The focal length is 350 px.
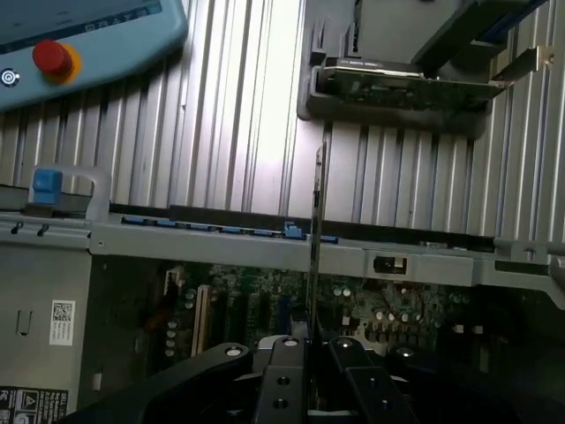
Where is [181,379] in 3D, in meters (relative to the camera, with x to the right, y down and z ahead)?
(-0.025, 0.041, 0.086)

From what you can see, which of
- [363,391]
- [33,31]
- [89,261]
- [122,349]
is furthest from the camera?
[33,31]

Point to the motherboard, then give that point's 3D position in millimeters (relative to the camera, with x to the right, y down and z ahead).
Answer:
(379, 305), at (101, 92, 359)

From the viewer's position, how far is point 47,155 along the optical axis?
353mm

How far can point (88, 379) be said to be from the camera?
21.2 centimetres

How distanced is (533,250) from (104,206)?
0.932 feet

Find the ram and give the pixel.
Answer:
(318, 221)

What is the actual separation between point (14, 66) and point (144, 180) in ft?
0.51

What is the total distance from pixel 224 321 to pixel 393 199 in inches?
8.50

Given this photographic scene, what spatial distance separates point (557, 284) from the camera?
0.744ft

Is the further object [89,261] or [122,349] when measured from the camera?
[122,349]

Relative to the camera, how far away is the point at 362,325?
1.173 feet

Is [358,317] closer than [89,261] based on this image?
No

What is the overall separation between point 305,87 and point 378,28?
0.322ft

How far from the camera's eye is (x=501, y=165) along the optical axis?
0.37m

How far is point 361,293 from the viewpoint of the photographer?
358 millimetres

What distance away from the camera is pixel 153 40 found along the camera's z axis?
323mm

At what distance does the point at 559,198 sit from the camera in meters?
0.38

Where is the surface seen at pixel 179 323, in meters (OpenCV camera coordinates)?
(-0.103, 0.108, 0.347)
